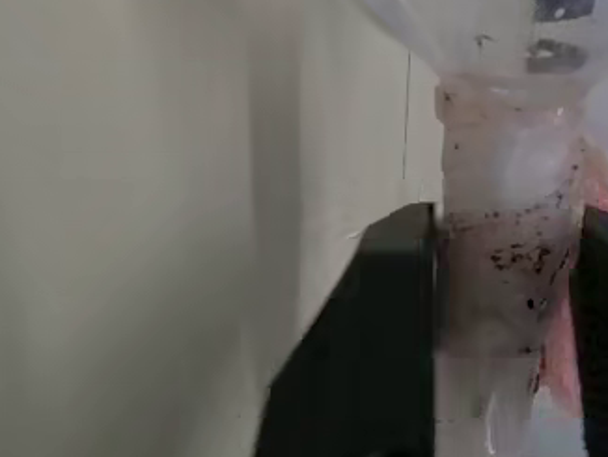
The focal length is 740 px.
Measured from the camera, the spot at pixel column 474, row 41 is 8.0 cm away.
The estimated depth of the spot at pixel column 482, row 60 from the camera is 8.1 cm.
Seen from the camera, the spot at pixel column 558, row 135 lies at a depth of 8.1 cm.
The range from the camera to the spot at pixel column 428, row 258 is 8.1 cm.
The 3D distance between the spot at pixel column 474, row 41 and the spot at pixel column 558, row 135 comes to 1.4 cm.
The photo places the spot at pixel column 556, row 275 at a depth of 9.0 cm.
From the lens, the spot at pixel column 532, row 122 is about 8.0 cm away.
